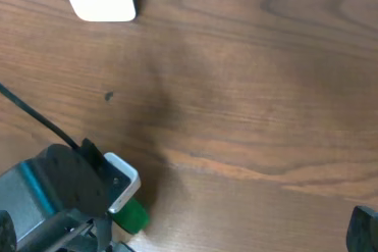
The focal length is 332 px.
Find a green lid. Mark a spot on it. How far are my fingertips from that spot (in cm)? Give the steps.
Where the fingertips would meet: pixel (174, 238), depth ≈ 9.5 cm
Green lid: pixel (130, 216), depth ≈ 37.6 cm
Ahead = object depth - fingertip depth = 37.6 - 9.5 = 28.1 cm
Right of the fingertips ≈ -5.1 cm
Down from the fingertips ≈ 7.8 cm
Straight-line distance = √(ahead² + right² + down²) = √(28.1² + (-5.1)² + 7.8²) = 29.6 cm
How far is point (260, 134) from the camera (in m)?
0.440
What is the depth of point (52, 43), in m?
0.501
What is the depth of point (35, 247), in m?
0.194
